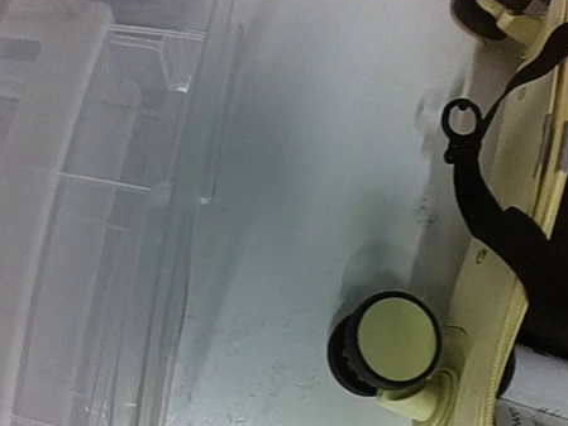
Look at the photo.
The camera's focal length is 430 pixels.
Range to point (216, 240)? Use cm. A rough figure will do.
Roughly 27 centimeters.

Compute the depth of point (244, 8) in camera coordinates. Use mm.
About 311 millimeters.

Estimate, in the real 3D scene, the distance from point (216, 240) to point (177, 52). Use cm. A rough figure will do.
They're about 14 centimeters apart.

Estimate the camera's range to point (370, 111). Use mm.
301 millimeters or so.

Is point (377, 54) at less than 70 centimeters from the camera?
yep

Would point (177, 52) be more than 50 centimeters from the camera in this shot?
nope

